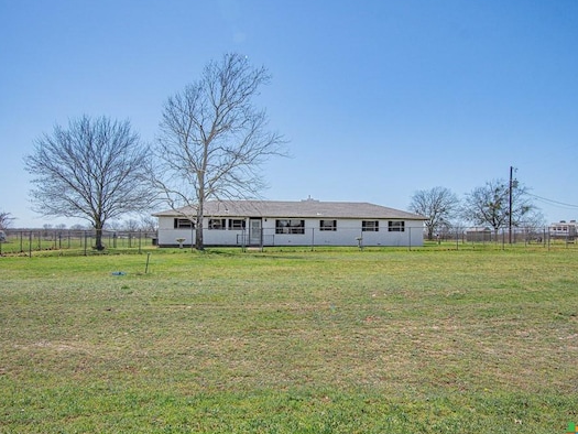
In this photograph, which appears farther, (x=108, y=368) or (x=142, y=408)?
(x=108, y=368)

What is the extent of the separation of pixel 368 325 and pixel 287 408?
3.16 meters

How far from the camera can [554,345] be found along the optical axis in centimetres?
534

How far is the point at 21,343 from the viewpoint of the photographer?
18.3 feet

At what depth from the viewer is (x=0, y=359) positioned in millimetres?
4919

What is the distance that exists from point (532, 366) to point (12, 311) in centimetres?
802

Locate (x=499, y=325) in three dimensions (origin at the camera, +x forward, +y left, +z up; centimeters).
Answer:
(637, -323, -167)

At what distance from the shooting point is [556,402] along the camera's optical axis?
3577 millimetres

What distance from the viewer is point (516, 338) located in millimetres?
5655

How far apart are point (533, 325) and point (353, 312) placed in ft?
9.19

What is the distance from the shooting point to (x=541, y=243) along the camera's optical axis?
38.5m

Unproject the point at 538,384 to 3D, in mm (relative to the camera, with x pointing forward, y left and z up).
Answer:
(4010, -2429, -1633)

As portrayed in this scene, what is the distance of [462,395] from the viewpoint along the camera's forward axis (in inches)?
147

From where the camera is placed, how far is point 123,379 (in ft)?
13.9

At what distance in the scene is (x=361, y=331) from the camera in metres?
6.10

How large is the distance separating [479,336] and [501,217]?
55.3 m

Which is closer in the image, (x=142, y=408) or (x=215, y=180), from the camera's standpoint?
(x=142, y=408)

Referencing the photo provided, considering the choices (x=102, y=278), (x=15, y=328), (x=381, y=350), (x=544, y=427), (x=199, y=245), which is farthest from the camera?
(x=199, y=245)

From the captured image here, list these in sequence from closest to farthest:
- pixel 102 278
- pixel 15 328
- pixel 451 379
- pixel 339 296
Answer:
pixel 451 379 < pixel 15 328 < pixel 339 296 < pixel 102 278

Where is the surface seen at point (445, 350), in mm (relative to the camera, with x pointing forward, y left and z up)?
(5145, -1932, -1654)

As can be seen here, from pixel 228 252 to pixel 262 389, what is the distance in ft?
69.9

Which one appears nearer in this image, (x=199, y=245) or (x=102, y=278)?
(x=102, y=278)

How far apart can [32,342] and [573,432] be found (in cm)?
602
